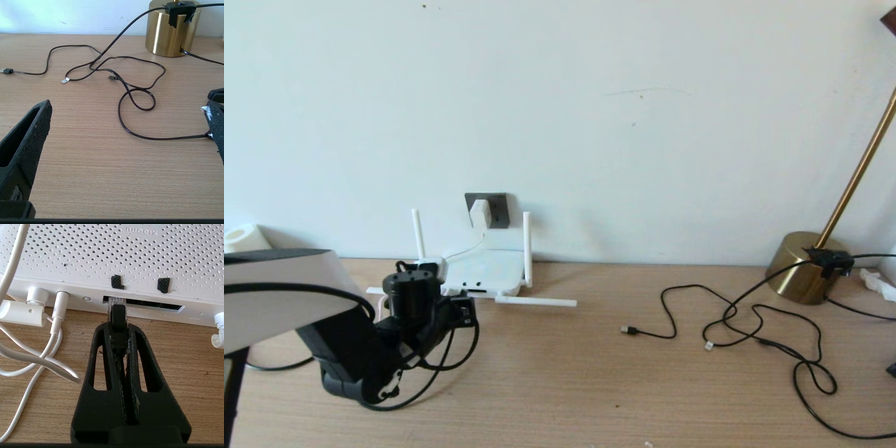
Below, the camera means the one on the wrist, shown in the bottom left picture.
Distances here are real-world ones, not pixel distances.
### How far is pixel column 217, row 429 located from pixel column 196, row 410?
1.9 centimeters

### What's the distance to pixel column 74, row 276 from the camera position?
13.0 centimeters

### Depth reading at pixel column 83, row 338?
16.1 centimeters

